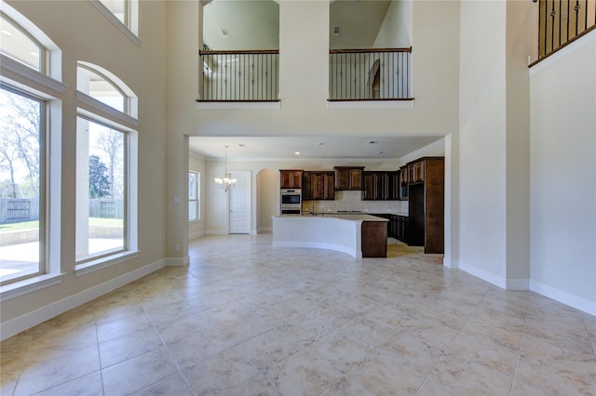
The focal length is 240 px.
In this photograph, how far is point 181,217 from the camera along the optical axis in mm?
4395

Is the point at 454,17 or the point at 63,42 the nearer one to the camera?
the point at 63,42

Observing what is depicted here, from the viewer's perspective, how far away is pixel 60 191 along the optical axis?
2.52m

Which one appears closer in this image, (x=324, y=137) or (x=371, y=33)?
(x=324, y=137)

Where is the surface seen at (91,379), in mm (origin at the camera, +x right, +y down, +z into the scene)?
(-1368, 1207, 1578)

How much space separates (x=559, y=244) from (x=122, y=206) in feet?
19.3

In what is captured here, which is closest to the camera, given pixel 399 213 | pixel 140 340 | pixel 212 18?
pixel 140 340

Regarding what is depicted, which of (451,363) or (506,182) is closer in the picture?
(451,363)

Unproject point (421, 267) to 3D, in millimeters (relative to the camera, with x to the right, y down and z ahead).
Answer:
(2282, 1283, 4402)

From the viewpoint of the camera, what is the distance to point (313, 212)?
8445 millimetres

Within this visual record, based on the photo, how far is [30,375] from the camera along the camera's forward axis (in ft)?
5.32

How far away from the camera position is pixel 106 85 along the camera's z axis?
3285 millimetres

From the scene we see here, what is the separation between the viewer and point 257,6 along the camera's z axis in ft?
18.8

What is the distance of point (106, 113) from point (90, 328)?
255 centimetres

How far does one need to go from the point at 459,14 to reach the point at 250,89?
497 centimetres

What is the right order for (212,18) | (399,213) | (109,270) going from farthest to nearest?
(399,213) → (212,18) → (109,270)

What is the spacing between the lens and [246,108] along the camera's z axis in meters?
4.38

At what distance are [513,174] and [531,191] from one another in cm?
32

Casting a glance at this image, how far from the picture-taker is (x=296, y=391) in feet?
4.91

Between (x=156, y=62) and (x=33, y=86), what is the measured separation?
7.31 ft

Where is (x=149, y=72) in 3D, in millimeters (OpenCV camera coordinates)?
(-2442, -2074, 3912)

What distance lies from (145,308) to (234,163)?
641 centimetres

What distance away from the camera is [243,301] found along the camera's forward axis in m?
2.85
